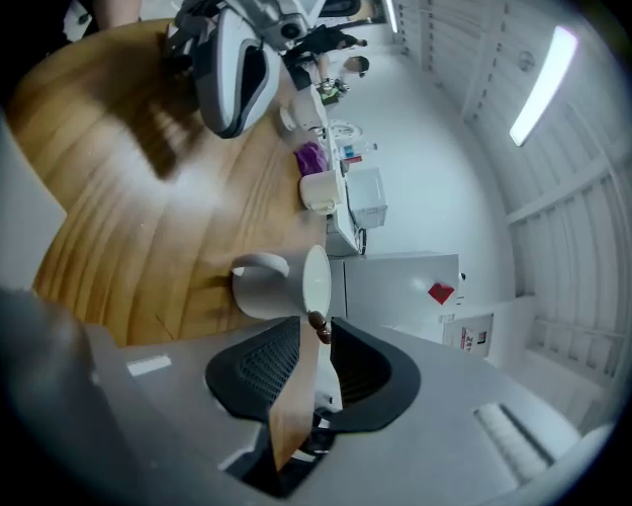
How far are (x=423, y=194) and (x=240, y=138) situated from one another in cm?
176.6

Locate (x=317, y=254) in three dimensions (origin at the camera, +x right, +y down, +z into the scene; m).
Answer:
(0.001, 0.002, 0.153)

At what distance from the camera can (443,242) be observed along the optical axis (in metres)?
1.23

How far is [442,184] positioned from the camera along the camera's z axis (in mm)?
1284

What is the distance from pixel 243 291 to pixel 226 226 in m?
0.07

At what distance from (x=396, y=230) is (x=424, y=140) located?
1281 mm

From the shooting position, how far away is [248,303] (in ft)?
0.48

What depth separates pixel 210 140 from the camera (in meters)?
0.13

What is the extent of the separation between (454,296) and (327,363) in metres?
1.26

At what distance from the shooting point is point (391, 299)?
0.96 m

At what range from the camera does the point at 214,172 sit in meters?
0.14

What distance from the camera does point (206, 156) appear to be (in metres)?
0.13

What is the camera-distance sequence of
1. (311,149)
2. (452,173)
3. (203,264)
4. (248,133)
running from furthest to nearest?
(452,173)
(311,149)
(248,133)
(203,264)

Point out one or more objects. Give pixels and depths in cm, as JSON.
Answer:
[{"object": "spoon", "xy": [320, 324], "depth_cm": 10.3}]

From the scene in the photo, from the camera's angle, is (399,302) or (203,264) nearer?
(203,264)

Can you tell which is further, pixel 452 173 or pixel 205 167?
pixel 452 173

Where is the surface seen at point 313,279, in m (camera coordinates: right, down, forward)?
(-0.002, 0.025, 0.141)

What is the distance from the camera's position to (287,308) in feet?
0.43
